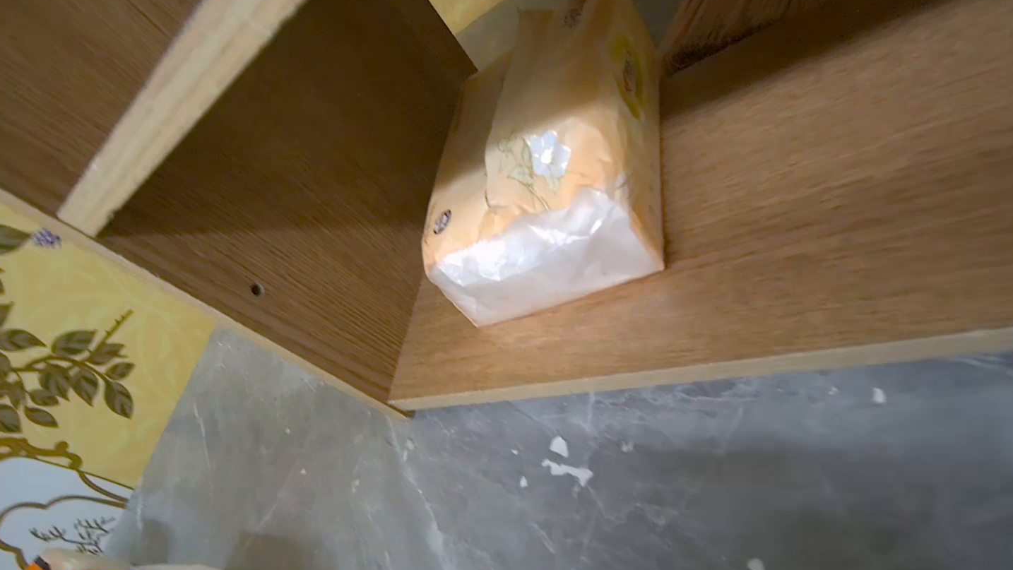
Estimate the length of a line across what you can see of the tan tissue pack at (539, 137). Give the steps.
True size ~ 12.4 cm
Opposite edges: (536, 11), (545, 308)
Size in the image = sqrt((545 - 536)**2 + (308 - 11)**2) = 297 px
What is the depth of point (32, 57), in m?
0.155
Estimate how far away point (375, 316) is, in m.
0.252
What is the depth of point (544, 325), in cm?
20.2
